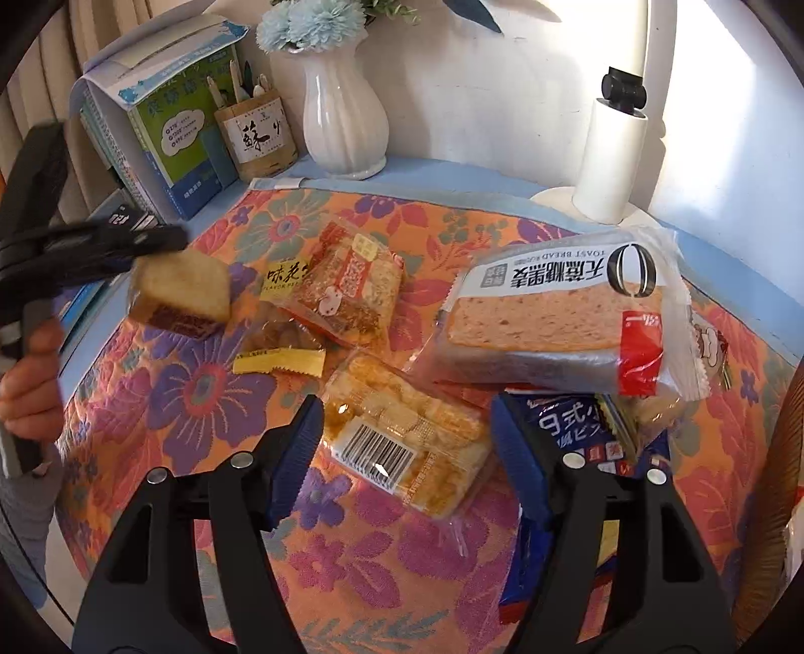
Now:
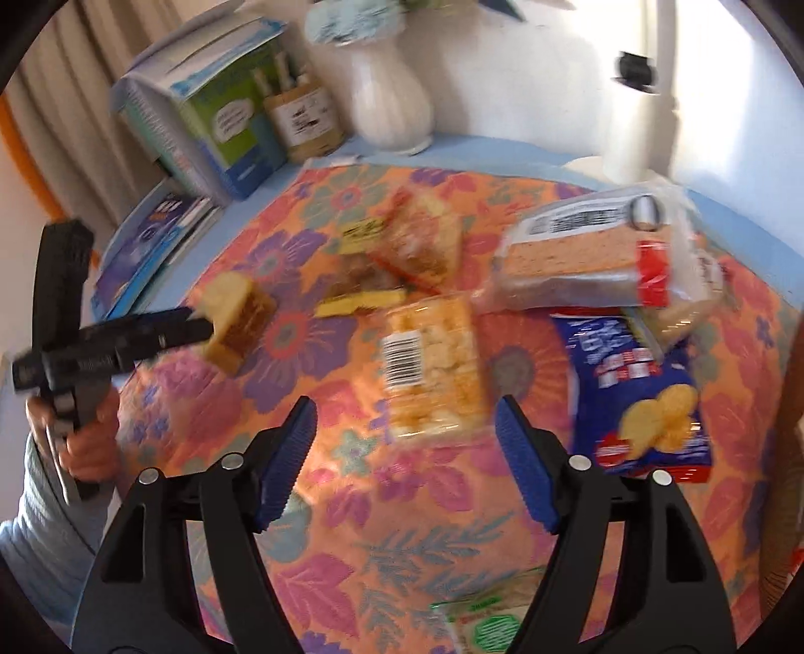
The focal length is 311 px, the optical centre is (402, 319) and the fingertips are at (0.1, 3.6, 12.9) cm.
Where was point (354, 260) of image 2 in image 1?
[272, 311]
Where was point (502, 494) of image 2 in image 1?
[430, 594]
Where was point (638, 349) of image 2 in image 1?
[607, 444]
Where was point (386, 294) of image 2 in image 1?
[304, 354]
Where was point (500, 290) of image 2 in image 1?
[439, 359]
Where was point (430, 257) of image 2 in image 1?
[356, 314]
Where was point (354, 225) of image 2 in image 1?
[279, 265]
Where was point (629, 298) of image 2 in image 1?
[606, 385]
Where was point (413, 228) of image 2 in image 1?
[337, 277]
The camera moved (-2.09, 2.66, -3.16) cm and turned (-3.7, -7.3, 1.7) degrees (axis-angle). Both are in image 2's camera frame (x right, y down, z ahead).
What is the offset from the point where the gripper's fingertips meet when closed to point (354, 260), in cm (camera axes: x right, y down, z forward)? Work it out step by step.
Same point in image 1: (272, 311)
Lens distortion: too large to triangulate
Estimated depth: about 21.5 cm
Right of the camera = (x - centre x) * depth / focal length = (354 - 402) * 21.5 / 311 = -3.3 cm
Down from the camera = (y - centre y) * depth / focal length = (260 - 319) * 21.5 / 311 = -4.1 cm
From the fingertips = (right, down, depth) - fingertips = (-3.3, -4.1, 21.5) - (0.1, 3.6, 12.9) = (-3.4, -7.7, 8.6) cm
If I closed now, would that point be between the fingertips? no
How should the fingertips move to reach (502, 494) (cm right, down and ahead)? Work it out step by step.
Same point in image 1: (430, 594)
Lens distortion: too large to triangulate
Estimated depth: about 13.4 cm
Right of the camera: about 5.1 cm
Down from the camera: about 8.9 cm
From the fingertips = (right, down, depth) - fingertips = (5.1, 8.9, 13.4) - (0.1, 3.6, 12.9) = (5.0, 5.3, 0.5) cm
If I closed now, would that point be between the fingertips? no
